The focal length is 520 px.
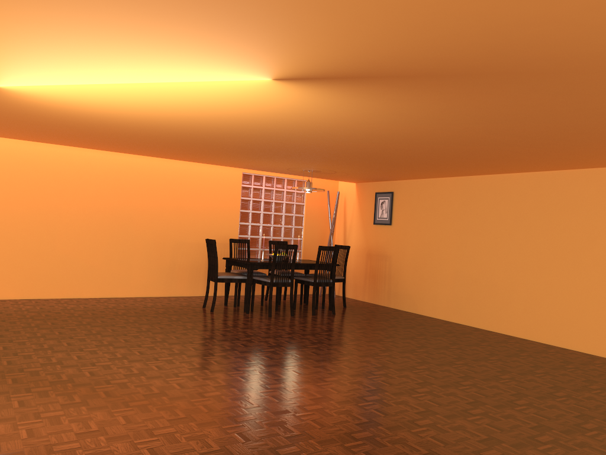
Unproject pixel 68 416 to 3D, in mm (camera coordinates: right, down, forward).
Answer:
(-1133, 915, 2540)

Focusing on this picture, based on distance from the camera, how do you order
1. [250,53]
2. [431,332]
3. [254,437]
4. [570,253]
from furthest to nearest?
[431,332] > [570,253] > [254,437] > [250,53]

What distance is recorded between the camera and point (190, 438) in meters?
2.37

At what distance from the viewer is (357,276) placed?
25.2 feet

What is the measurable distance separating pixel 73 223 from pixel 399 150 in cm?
390

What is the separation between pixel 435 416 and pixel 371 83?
181 cm

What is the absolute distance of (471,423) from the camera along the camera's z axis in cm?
279

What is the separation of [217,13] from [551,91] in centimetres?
165

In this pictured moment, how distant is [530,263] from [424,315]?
63.3 inches

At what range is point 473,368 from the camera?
3.99m

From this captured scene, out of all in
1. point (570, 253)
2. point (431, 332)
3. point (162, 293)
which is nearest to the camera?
point (570, 253)

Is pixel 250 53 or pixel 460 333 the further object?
pixel 460 333

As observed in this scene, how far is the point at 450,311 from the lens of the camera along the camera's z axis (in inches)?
244

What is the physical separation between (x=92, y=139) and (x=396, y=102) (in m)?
3.35

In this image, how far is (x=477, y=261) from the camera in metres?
5.92

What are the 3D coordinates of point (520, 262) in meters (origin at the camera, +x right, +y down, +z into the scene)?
(2.27, 0.37, 5.47)

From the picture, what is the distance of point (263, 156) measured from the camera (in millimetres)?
5493

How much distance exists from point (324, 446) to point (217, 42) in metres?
1.82

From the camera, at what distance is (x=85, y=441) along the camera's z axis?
2.27 meters

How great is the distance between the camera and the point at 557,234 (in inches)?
203

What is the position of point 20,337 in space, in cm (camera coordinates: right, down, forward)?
(-219, 85, 406)

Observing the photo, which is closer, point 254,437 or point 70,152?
point 254,437

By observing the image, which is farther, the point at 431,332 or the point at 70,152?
the point at 70,152
